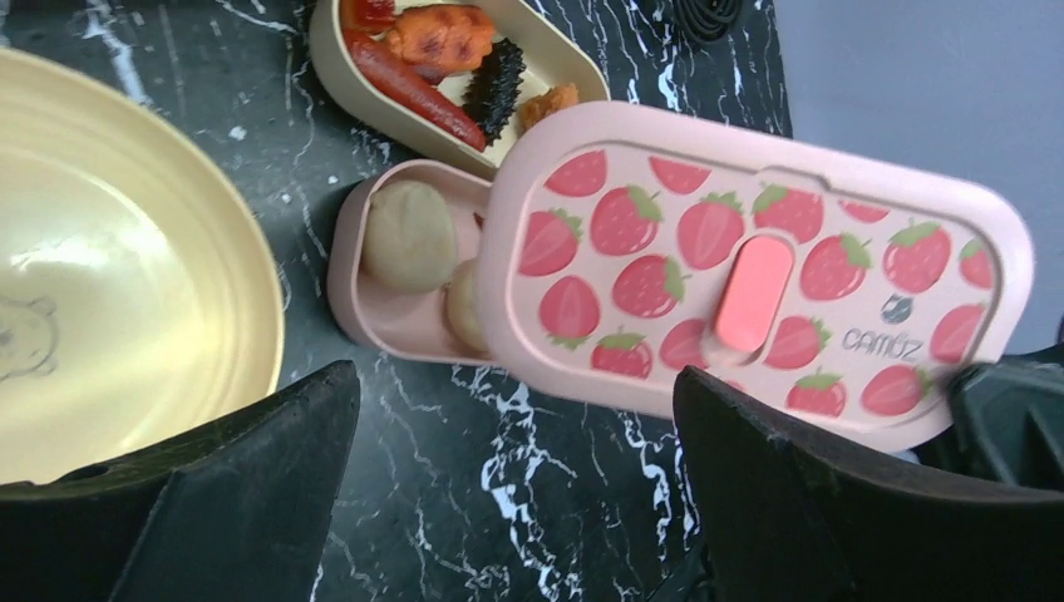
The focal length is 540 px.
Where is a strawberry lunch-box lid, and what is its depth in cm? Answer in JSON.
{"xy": [744, 253], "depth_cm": 17.8}
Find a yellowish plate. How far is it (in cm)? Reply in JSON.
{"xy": [142, 316], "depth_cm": 22.8}
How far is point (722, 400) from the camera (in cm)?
11.2
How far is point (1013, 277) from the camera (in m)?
0.180
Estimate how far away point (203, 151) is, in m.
0.246
